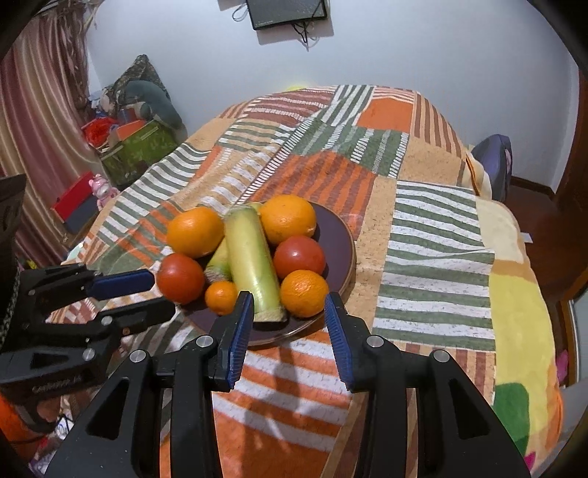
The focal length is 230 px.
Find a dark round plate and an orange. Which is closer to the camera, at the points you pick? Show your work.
Dark round plate: pixel (333, 234), depth ≈ 23.4 cm
Orange: pixel (303, 291), depth ≈ 15.9 cm
Depths: 15.9 < 23.4
Answer: orange
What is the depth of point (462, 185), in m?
0.328
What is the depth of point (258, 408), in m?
0.139
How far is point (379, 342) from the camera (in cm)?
7.5
